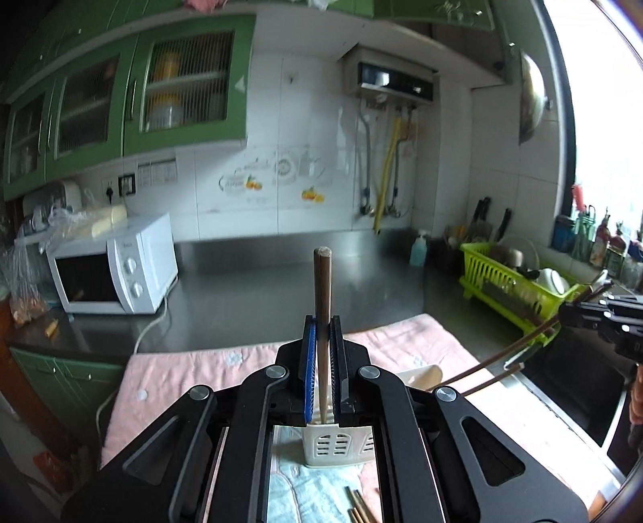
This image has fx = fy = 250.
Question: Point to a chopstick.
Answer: (322, 318)

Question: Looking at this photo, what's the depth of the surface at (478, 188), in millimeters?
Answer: 976

